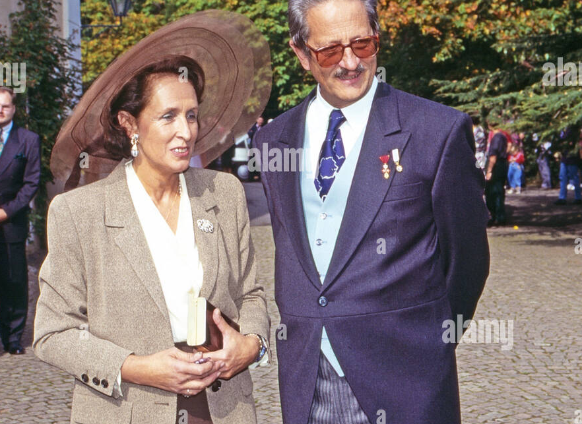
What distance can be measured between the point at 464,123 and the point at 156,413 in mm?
1178

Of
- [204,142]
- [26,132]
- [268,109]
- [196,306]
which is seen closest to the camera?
[196,306]

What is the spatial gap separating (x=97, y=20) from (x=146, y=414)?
3349cm

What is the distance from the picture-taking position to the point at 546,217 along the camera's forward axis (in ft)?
70.9

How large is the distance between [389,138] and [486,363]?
5504 mm

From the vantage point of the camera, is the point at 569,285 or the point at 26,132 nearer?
the point at 26,132

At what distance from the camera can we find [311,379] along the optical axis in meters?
2.79

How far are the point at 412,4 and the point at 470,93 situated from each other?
8.33 meters

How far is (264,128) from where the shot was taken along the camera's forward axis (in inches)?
128

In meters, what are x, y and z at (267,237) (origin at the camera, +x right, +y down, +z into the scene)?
(-0.41, 0.44, 18.04)

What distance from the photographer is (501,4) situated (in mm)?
21126

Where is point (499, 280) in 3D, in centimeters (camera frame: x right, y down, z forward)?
(255, 84, 1252)

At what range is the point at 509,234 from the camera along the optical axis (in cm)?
1835

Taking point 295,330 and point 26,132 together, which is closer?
point 295,330

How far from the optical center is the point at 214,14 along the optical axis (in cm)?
296

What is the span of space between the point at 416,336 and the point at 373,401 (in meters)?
0.21

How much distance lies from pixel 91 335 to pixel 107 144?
0.57m

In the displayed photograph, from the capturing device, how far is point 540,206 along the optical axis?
24659mm

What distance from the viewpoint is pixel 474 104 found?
16367mm

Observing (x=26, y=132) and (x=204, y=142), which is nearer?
(x=204, y=142)

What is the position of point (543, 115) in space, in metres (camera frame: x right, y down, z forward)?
(3.63, -1.40, 14.70)

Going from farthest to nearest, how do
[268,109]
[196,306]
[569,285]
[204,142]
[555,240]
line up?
1. [268,109]
2. [555,240]
3. [569,285]
4. [204,142]
5. [196,306]

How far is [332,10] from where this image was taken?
9.53 ft
